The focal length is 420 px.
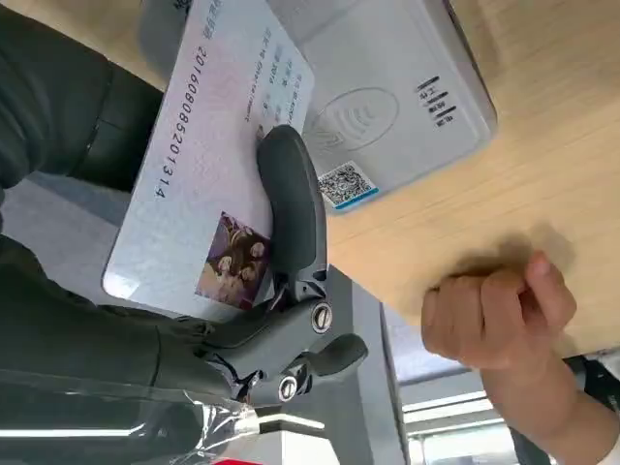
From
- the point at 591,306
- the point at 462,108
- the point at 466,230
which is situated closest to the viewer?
the point at 462,108

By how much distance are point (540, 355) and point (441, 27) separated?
28.2 centimetres

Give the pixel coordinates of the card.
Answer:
[203, 174]

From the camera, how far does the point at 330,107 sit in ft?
0.47

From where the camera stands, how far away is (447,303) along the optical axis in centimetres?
31.0

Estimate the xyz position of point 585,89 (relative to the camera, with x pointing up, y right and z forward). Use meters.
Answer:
(0.062, 0.119, 0.185)

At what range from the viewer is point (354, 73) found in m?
0.13

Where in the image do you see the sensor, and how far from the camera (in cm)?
(387, 108), 14.4 cm

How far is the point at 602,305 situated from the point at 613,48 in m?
0.29

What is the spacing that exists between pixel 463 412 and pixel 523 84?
381.1 cm

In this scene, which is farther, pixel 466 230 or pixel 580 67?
pixel 466 230

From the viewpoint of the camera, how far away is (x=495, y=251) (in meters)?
0.29

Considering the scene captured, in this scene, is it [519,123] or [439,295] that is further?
[439,295]

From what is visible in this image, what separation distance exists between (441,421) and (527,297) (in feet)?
12.15

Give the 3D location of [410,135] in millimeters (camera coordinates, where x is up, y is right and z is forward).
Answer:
(36, 36, 155)

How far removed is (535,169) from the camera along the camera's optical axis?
0.22m

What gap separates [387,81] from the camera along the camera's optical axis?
5.35 inches

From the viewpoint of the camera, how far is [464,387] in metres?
3.46

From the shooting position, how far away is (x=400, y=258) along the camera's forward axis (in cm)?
28.9
